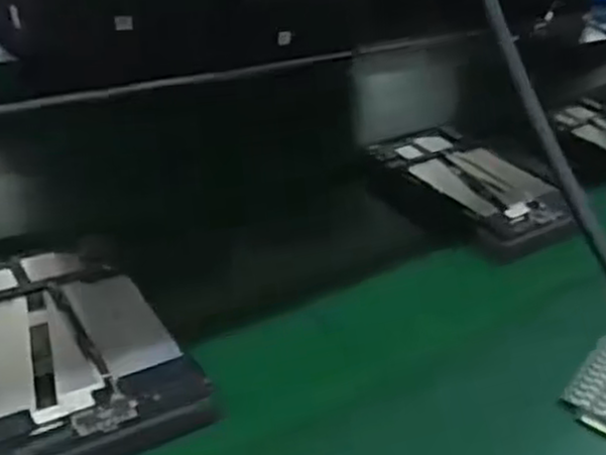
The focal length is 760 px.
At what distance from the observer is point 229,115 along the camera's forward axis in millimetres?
1303

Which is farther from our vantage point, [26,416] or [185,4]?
[185,4]

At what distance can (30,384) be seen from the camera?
0.57 meters

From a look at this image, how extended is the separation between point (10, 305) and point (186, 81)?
25.78 inches

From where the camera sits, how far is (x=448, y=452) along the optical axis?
20.82 inches

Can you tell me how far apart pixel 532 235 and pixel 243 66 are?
636 millimetres

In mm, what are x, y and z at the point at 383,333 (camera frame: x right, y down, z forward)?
(71, 92, 659)

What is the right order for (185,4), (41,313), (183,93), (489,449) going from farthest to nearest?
1. (183,93)
2. (185,4)
3. (41,313)
4. (489,449)

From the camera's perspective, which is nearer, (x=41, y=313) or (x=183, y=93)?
(x=41, y=313)

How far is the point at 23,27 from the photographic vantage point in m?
1.08

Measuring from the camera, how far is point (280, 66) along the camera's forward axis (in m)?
1.27

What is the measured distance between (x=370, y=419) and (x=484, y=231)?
0.31 m

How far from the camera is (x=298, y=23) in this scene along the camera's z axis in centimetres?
124.0

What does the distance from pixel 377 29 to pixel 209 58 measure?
0.64 meters

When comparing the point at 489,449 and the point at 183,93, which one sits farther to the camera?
the point at 183,93

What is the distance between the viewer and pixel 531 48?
182.6cm

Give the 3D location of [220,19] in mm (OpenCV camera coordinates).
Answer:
(-119, -313, 1183)

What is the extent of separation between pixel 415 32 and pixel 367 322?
117.3 cm

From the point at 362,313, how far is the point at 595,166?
1.492ft

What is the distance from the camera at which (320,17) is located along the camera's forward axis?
1244 mm

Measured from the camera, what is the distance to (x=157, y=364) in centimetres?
58.0

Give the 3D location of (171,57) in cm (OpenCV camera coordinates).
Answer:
(-19.0, -25.6, 118.8)

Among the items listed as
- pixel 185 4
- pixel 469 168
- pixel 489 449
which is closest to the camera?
pixel 489 449
